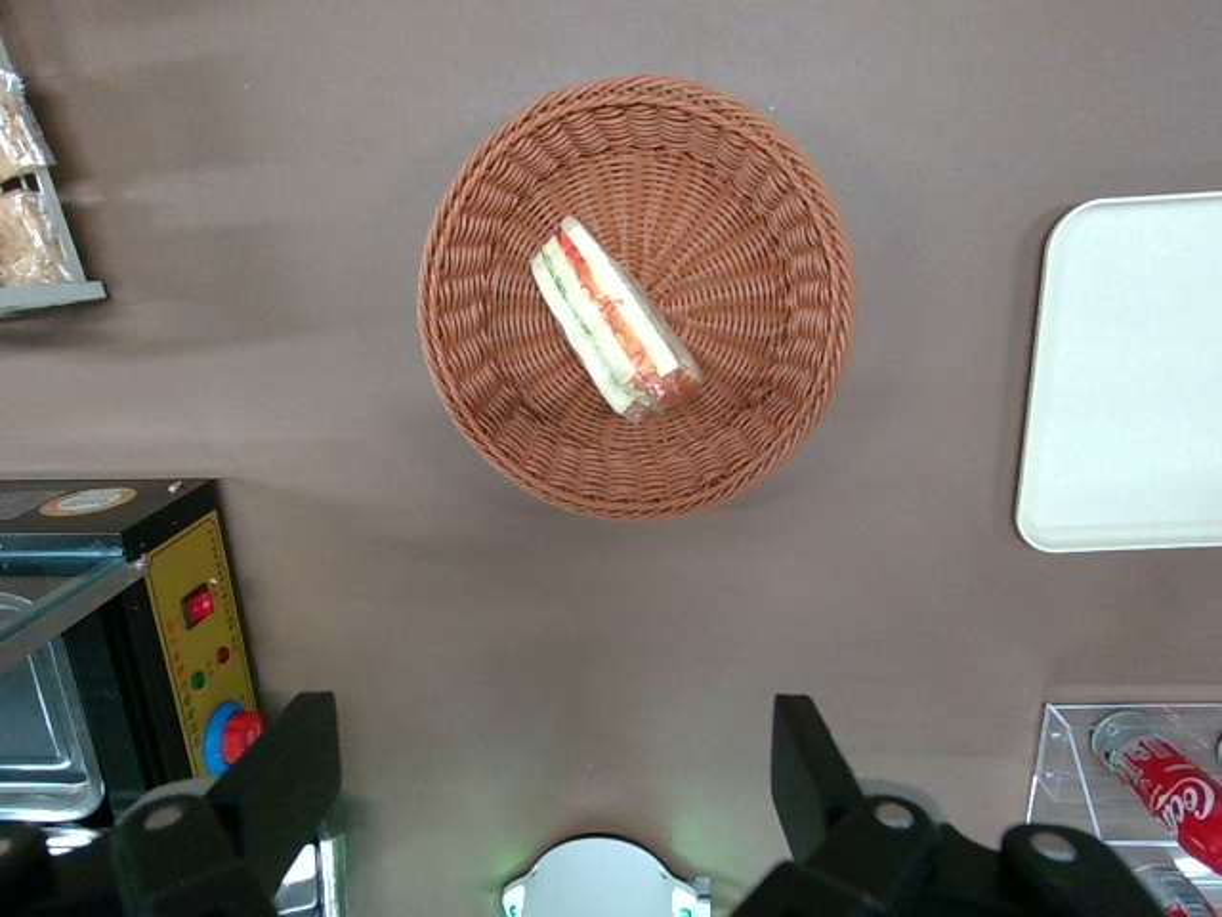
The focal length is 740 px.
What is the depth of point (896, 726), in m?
0.652
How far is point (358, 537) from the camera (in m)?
0.619
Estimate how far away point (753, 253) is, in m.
0.519
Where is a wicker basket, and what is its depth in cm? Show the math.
Pixel: (707, 201)
Edge pixels: (635, 79), (635, 516)
Span in the image = 516 - 79 = 437 px
Real span ≈ 28.8 cm
Depth = focal length × real span / span in the image = 740 × 28.8 / 437 = 48.8 cm
